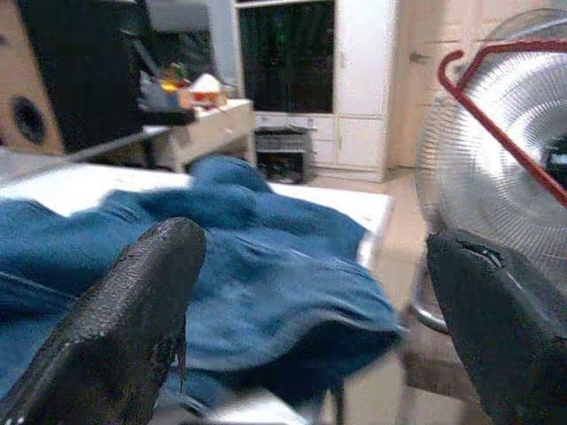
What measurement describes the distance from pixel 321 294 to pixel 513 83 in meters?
0.613

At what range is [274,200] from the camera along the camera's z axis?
0.361 metres

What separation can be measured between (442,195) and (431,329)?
26.2 centimetres

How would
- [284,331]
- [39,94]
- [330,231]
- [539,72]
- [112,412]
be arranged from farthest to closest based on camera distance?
[39,94]
[539,72]
[330,231]
[284,331]
[112,412]

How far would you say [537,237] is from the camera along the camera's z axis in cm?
58.7

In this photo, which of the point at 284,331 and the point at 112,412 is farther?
the point at 284,331

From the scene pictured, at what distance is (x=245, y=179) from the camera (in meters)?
0.399

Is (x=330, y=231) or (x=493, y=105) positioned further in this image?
(x=493, y=105)

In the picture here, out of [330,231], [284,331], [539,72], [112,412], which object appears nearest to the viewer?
[112,412]

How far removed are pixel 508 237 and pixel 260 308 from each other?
0.580m

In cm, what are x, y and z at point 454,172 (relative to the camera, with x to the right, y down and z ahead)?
(28.9, -7.1, 61.7)

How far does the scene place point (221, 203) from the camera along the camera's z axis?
0.286m

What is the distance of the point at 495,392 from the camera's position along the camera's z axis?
7.1cm

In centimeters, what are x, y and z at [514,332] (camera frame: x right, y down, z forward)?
(4.1, 2.1, 6.5)

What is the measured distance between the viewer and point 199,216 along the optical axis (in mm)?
274

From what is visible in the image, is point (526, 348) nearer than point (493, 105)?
Yes

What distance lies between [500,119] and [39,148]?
977 millimetres

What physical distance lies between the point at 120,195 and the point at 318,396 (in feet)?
0.583

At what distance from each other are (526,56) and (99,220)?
67.1cm

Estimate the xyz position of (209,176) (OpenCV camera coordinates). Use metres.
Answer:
(-0.076, -0.037, 0.366)

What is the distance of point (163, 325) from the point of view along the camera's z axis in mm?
75

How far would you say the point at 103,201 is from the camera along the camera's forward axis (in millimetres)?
238

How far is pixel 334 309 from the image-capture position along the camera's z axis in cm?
15.9
